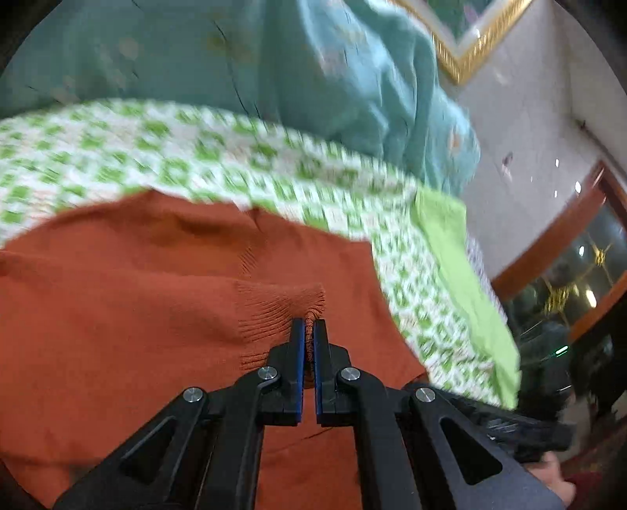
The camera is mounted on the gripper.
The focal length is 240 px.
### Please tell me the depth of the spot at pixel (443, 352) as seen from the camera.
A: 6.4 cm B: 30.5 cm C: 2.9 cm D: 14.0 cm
B

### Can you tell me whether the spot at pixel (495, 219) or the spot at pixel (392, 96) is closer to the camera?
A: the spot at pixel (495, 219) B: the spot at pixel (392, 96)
B

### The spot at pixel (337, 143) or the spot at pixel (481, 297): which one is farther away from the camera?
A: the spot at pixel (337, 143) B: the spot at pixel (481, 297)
B

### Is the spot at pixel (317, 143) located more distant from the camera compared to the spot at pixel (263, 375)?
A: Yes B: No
A

